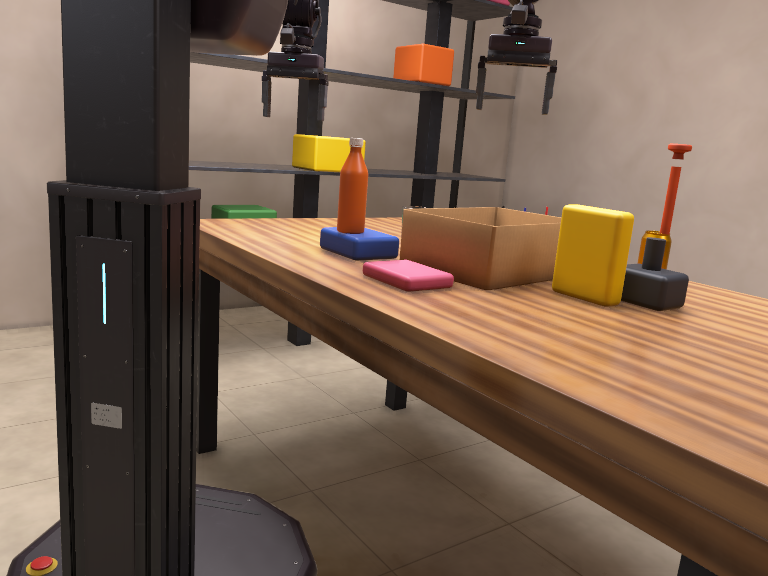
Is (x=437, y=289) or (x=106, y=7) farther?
(x=437, y=289)

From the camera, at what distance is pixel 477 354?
2.878 feet

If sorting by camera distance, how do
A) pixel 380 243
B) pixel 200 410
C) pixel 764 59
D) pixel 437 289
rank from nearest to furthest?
pixel 437 289
pixel 380 243
pixel 200 410
pixel 764 59

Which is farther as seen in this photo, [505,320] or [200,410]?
[200,410]

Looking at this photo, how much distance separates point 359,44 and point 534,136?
1.413 metres

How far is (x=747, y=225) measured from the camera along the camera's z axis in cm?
330.1

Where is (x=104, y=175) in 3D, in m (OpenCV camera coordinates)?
(-0.362, -0.146, 0.827)

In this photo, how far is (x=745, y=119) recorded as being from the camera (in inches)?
128.87

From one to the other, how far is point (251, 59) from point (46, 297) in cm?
156.6

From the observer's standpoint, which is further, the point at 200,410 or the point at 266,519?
the point at 200,410

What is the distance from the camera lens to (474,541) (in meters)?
1.677

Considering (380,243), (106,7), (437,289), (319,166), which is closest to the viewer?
(106,7)

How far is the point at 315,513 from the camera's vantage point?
1.745 meters

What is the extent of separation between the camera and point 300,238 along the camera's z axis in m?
1.724

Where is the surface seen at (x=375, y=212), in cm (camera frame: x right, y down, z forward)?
(-5.4, -48.1, 407.1)

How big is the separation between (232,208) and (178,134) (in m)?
1.838

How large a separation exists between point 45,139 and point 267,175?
3.663 feet

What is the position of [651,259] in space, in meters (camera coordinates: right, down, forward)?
(0.517, -0.055, 1.234)

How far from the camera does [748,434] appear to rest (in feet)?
2.244

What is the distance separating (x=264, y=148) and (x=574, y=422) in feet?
10.092

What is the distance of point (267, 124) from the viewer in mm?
3521

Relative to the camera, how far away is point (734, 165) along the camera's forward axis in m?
3.333

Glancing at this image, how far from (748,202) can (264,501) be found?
119.15 inches
